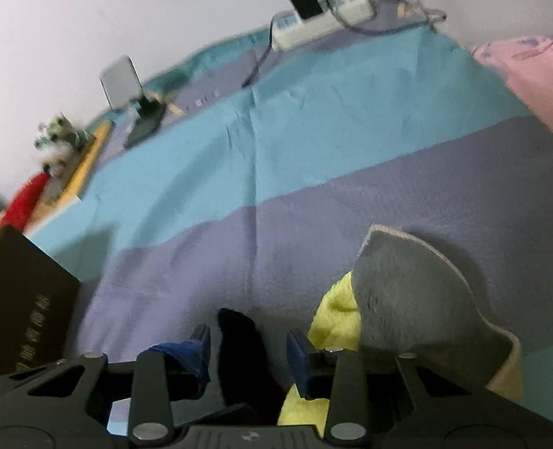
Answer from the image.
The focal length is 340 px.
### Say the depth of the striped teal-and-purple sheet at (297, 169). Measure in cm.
26.6 centimeters.

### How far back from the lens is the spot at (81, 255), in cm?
34.3 centimeters.

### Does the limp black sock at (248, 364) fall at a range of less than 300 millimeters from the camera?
Yes.

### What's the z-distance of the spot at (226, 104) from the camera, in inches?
15.0 inches.

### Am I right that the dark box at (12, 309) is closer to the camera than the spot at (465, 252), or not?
No.

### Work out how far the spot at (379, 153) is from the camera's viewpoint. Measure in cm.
23.9 centimeters.

